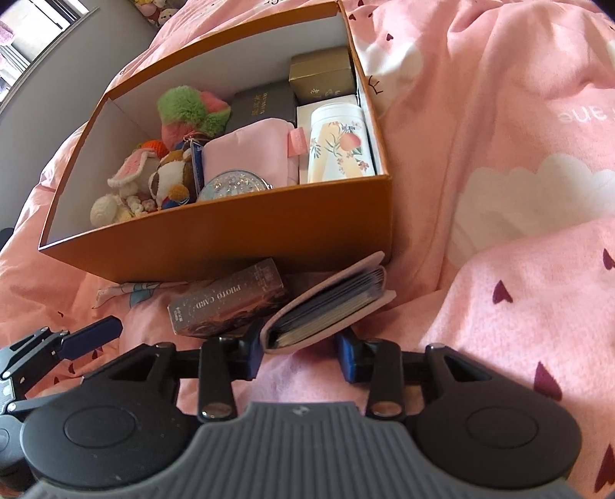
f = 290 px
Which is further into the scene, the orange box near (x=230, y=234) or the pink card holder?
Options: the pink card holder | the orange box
the orange box
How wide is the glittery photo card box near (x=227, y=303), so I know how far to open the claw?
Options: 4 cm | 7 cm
4 cm
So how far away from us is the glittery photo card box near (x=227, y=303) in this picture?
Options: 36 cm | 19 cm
19 cm
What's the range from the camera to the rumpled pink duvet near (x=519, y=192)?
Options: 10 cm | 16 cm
16 cm
